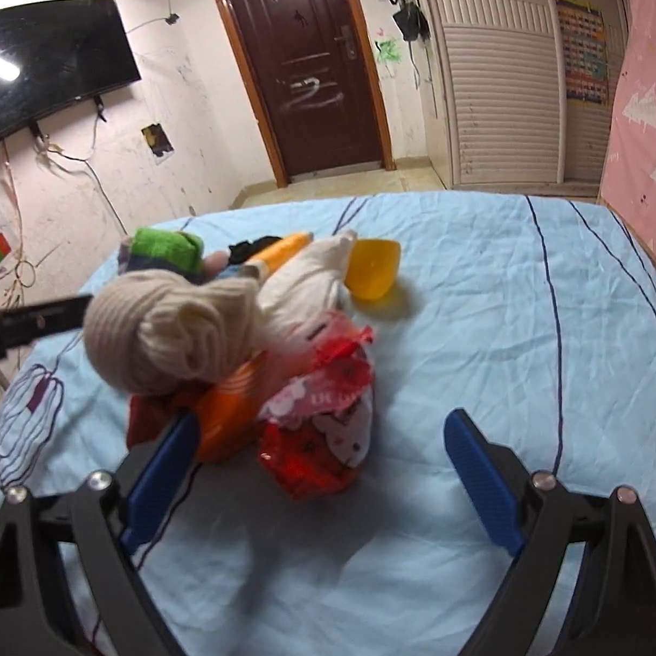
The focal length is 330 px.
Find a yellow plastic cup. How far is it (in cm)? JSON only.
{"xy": [374, 263], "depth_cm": 18.8}
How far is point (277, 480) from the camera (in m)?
0.10
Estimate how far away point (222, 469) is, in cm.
14.2
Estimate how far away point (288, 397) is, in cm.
11.0
